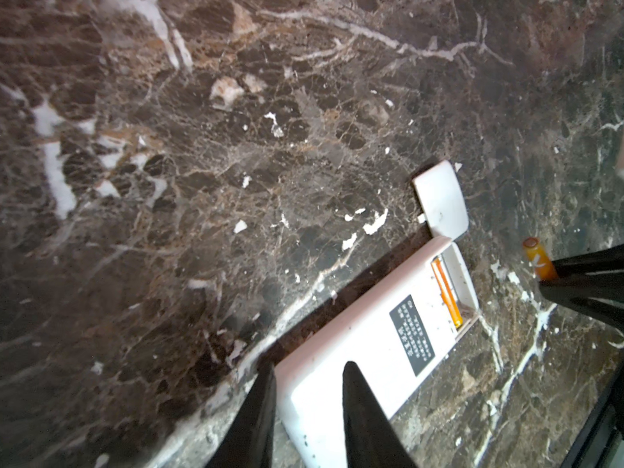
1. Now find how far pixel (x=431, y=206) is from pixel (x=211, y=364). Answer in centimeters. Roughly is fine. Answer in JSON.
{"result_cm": 15}
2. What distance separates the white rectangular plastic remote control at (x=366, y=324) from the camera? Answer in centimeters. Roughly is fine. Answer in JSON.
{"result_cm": 13}
